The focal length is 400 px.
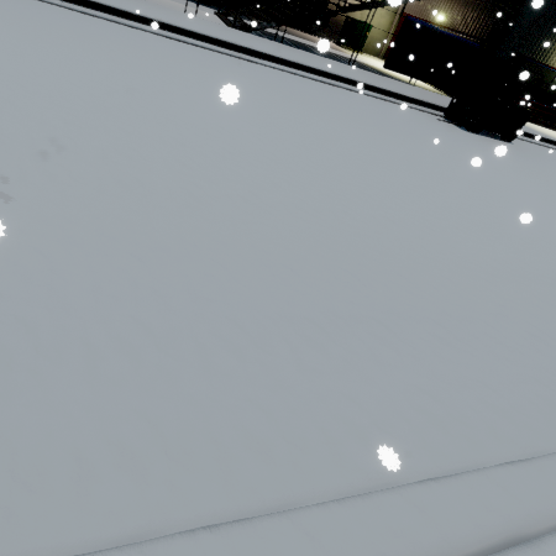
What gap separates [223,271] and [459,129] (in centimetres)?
1219

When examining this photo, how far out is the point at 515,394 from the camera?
10.7 feet

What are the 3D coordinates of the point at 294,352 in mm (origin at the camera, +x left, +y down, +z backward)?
(-109, 496, -2778)

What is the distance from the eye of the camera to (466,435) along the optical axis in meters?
2.77

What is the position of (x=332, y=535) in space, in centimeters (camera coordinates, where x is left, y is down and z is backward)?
(-24, 115, -192)

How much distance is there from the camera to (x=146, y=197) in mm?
3623

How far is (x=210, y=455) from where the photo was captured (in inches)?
81.5

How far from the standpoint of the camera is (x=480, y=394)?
3111 mm

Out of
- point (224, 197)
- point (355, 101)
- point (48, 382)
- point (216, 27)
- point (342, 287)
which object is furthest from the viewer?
point (216, 27)

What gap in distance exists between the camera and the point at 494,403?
3096mm

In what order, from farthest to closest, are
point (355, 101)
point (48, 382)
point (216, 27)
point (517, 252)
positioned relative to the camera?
point (216, 27) → point (355, 101) → point (517, 252) → point (48, 382)

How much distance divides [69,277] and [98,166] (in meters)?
1.62

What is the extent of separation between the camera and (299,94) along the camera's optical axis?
9.05m

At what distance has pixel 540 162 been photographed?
12474 mm

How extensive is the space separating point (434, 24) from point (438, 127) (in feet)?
40.3

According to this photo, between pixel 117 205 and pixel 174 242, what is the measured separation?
67 centimetres

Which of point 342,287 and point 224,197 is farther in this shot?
point 224,197

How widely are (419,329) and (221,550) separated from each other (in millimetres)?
2383

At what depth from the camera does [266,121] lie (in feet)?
21.6

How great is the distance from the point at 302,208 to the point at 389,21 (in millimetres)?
23215

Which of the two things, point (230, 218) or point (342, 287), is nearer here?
point (342, 287)

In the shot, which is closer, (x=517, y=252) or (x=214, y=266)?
(x=214, y=266)

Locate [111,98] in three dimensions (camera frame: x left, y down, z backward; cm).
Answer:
(229, -248, -514)
